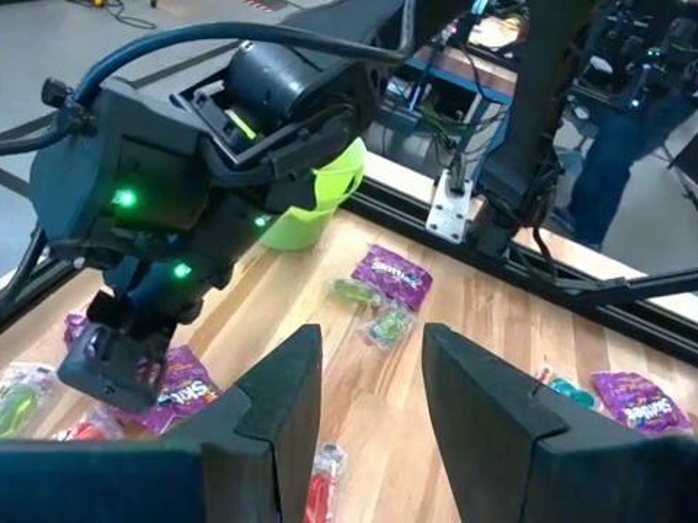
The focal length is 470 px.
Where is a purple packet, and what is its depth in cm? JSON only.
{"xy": [387, 270], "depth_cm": 54.8}
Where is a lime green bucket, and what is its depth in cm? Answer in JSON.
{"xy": [297, 230], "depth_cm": 51.3}
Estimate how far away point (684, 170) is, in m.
3.666
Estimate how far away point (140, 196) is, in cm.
21.7
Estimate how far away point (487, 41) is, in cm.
156.7
